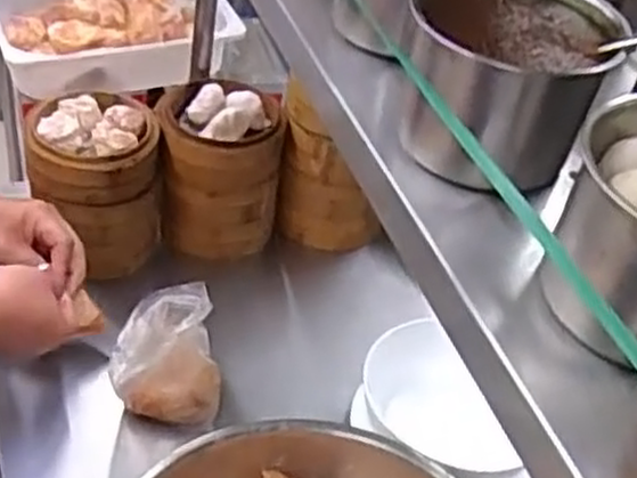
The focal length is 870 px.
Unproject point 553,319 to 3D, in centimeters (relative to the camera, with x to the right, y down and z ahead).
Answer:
(12.4, 4.3, 47.5)

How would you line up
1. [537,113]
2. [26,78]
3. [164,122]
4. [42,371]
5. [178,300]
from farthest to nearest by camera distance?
[26,78], [164,122], [42,371], [178,300], [537,113]

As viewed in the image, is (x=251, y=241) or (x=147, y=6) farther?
(x=147, y=6)

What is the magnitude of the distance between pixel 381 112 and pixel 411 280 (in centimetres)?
44.8

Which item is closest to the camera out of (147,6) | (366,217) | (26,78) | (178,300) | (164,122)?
(178,300)

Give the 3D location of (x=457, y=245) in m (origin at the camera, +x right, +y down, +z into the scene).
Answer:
(0.086, 0.005, 0.553)

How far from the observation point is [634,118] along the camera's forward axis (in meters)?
0.46

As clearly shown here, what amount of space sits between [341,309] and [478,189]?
1.784 feet

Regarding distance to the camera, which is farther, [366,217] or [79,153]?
[366,217]

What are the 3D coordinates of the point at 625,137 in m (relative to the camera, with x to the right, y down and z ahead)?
(0.157, -0.052, 0.469)

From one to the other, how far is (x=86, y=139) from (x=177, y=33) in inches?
25.83

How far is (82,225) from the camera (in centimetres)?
95.8

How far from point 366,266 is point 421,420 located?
9.59 inches

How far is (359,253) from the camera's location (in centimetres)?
110.8

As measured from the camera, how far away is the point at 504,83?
494 millimetres

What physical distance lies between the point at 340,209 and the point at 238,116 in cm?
17.4

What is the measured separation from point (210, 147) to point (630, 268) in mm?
628

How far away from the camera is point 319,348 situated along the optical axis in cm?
104.3

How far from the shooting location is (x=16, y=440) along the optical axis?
0.85m

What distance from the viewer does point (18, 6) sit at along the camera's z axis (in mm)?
1579

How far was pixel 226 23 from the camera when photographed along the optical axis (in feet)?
5.26

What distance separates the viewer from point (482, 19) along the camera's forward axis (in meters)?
0.54

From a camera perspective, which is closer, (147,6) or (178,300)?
(178,300)
